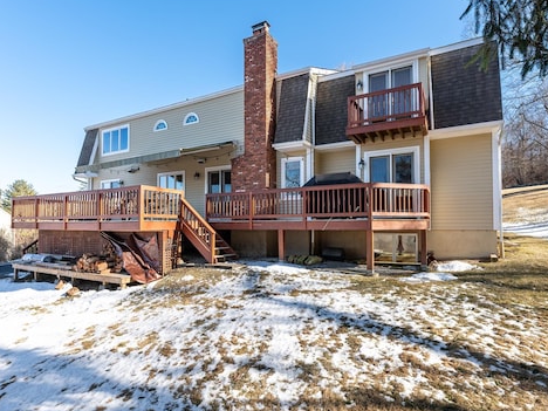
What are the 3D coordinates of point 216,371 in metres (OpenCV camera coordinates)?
(-0.74, 2.20, 3.80)

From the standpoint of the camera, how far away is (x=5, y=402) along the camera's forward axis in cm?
402

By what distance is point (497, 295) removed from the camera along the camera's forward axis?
5.46 metres

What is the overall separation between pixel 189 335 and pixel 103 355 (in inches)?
51.3

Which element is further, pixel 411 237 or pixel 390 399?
pixel 411 237

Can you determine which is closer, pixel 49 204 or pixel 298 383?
pixel 298 383

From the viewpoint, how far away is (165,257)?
30.3 feet

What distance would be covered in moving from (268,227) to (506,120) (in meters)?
8.99

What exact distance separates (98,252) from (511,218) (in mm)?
22790

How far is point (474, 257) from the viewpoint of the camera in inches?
351

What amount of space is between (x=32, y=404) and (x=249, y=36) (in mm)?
13247

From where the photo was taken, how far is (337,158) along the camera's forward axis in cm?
1183

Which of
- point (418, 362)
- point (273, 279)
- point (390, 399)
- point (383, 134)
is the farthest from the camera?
point (383, 134)

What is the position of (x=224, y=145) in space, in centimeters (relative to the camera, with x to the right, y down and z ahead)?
(-201, -249, 1258)

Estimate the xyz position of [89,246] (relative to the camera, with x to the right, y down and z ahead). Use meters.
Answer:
(-6.57, 1.51, 11.03)

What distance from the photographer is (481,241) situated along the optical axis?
29.0ft

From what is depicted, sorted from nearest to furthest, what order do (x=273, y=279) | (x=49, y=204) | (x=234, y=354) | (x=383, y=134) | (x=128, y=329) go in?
(x=234, y=354)
(x=128, y=329)
(x=273, y=279)
(x=383, y=134)
(x=49, y=204)

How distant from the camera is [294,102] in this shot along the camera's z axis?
39.0 feet

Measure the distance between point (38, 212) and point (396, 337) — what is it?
1387 cm

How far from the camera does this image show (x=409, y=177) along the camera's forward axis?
396 inches

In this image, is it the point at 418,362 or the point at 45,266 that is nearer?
the point at 418,362

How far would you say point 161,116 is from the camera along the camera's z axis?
1573cm

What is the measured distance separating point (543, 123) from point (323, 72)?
106 feet
